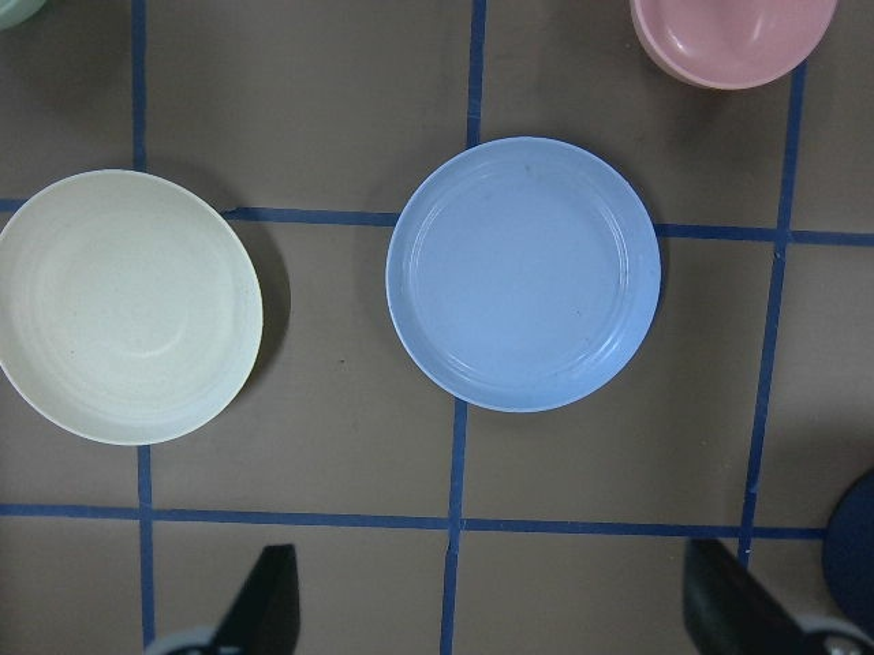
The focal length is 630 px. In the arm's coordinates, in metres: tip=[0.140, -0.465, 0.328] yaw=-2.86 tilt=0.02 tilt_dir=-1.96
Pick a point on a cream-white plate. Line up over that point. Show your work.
Cream-white plate: pixel (131, 321)
Where the gripper would land: (452, 369)
Gap right in the image ≈ -0.244 m
Gap up in the image ≈ 0.041 m
Image right, in the arm's axes = (cos(yaw), sin(yaw)) = (cos(-2.86), sin(-2.86)) = (-0.961, -0.278)
Image up, in the arm's axes = (-sin(yaw), cos(yaw)) = (0.278, -0.961)
Move = gap right · image right + gap up · image up = -0.244 · (-0.961, -0.278) + 0.041 · (0.278, -0.961) = (0.246, 0.028) m
Target = tip + move = (0.140, -0.465) + (0.246, 0.028) = (0.386, -0.437) m
Length of the move = √(0.246² + 0.028²) = 0.248 m
Already lined up (within 0.02 m)? 0.248 ≥ 0.02, so no
